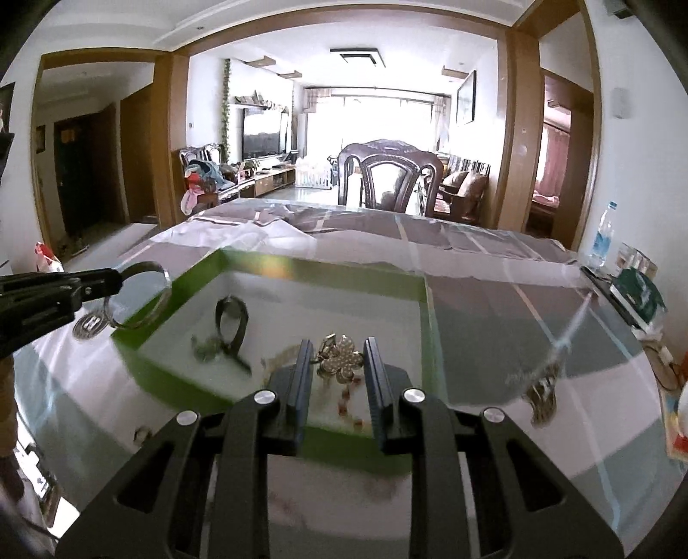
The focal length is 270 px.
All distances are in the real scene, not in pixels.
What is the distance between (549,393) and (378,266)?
34.6 centimetres

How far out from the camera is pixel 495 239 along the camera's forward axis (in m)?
0.666

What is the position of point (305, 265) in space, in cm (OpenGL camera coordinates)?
(-4.3, 1.7, -32.4)

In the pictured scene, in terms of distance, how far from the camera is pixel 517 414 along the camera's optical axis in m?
0.192

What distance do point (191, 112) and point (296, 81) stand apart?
3.141m

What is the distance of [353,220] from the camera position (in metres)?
0.691

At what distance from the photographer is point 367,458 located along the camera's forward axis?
0.148 m

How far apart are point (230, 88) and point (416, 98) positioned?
385.1 centimetres

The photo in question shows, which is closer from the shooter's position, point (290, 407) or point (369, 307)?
point (290, 407)

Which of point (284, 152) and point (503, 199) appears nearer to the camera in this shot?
point (503, 199)

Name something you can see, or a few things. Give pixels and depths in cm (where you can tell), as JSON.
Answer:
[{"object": "dark wooden chair", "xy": [389, 172], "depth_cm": 104.3}, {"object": "green packet", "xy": [639, 293]}, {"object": "black watch", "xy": [230, 318], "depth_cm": 31.9}, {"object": "pearl flower brooch", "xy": [342, 359], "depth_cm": 12.6}, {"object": "bangle", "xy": [144, 297]}, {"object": "water bottle", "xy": [602, 237]}]

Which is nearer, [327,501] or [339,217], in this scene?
[327,501]

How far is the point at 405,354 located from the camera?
28.2cm

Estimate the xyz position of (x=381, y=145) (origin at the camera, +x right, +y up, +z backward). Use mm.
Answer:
(173, 575, -1022)

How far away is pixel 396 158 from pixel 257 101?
410.2 cm

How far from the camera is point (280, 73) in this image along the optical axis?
3972 mm

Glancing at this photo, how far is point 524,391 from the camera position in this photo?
222mm

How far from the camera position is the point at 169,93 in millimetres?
2048
